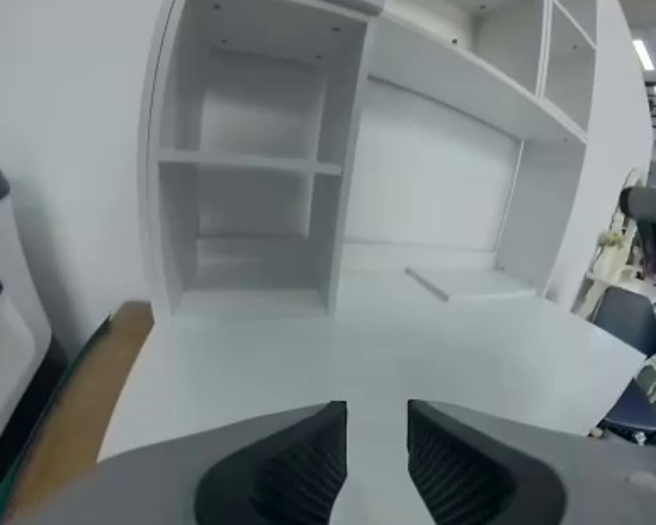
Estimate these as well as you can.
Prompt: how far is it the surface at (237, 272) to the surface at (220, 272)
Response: 0.037 m

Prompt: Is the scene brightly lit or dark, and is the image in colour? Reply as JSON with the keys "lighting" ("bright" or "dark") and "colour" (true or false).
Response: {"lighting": "bright", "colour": true}

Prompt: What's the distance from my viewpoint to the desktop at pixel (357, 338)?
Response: 0.399 m

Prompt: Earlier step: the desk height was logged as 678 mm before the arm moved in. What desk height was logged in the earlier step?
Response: 678 mm

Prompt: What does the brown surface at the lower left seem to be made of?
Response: Wood or wood-look board

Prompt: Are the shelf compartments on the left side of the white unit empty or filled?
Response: Empty

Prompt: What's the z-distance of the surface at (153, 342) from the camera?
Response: 0.340 m

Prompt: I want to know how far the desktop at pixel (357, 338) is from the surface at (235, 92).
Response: 0.555 m

